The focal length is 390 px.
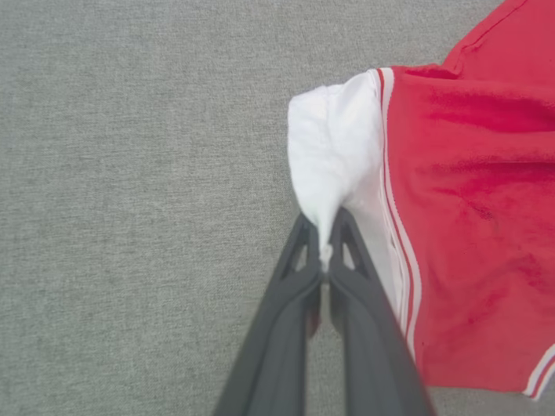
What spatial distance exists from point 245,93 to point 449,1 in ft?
0.611

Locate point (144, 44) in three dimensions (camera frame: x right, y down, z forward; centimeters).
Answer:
(-8.4, -10.5, 25.4)

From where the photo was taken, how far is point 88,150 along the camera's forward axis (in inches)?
8.83

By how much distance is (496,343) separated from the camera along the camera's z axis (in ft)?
0.602

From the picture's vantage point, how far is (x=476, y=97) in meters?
0.222

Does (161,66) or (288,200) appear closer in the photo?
(288,200)

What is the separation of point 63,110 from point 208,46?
0.307 feet

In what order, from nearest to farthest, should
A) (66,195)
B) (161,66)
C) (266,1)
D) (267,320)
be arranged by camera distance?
(267,320) < (66,195) < (161,66) < (266,1)

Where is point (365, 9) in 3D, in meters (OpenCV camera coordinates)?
(0.065, -0.148, 0.272)

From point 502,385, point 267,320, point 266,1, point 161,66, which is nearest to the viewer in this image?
point 267,320

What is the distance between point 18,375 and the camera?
0.191 m

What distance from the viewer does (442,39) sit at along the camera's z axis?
0.858 ft

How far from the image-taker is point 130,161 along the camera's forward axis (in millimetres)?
223

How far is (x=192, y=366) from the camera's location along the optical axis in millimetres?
192

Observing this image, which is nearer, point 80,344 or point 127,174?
point 80,344

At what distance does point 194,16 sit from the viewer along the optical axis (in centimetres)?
26.4

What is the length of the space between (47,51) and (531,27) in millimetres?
347

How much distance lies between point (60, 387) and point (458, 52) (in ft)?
0.996

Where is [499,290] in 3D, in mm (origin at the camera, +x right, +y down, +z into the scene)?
(119, 45, 192)

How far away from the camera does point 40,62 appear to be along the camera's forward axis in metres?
0.248

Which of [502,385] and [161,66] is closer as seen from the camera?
[502,385]

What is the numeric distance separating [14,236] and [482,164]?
0.255 meters
